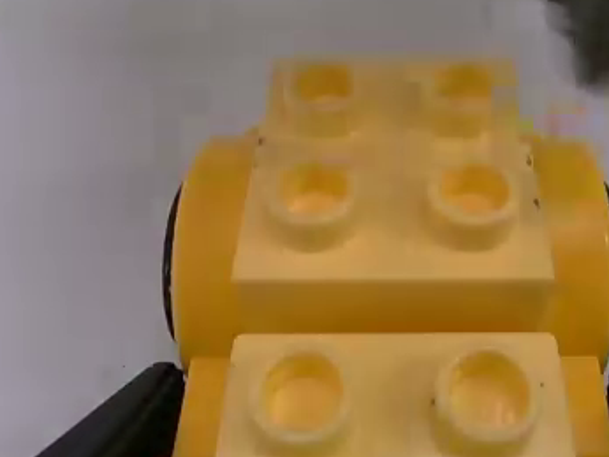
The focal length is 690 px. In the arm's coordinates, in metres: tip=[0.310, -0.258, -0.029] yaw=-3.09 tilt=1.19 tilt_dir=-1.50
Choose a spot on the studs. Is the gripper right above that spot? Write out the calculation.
Studs: at (476, 195)
Going straight down, the gripper lands at: (397, 398)
Gap right in the image: about 0.011 m
Gap up in the image: about 0.010 m
Image right, in the arm's axes = (cos(yaw), sin(yaw)) = (cos(-3.09), sin(-3.09)) = (-0.999, -0.052)
Image up, in the arm's axes = (-sin(yaw), cos(yaw)) = (0.052, -0.999)
Move = gap right * image right + gap up * image up = 0.011 * (-0.999, -0.052) + 0.010 * (0.052, -0.999) = (-0.010, -0.011) m
Goal = tip + move = (0.310, -0.258) + (-0.010, -0.011) = (0.300, -0.269) m
Distance to move = sqrt((-0.010)^2 + (-0.011)^2) = 0.015 m
Lined up (within 0.02 m)? 0.015 < 0.02, so yes
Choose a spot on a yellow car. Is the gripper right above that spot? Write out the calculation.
Yellow car: at (396, 275)
Going straight down, the gripper lands at: (397, 398)
Gap right in the image: about 0.002 m
Gap up in the image: about 0.000 m
Image right, in the arm's axes = (cos(yaw), sin(yaw)) = (cos(-3.09), sin(-3.09)) = (-0.999, -0.052)
Image up, in the arm's axes = (-sin(yaw), cos(yaw)) = (0.052, -0.999)
Move = gap right * image right + gap up * image up = 0.002 * (-0.999, -0.052) + 0.000 * (0.052, -0.999) = (-0.002, 0.000) m
Goal = tip + move = (0.310, -0.258) + (-0.002, 0.000) = (0.308, -0.258) m
Distance to move = sqrt((-0.002)^2 + 0.000^2) = 0.002 m
Lined up (within 0.02 m)? 0.002 < 0.02, so yes
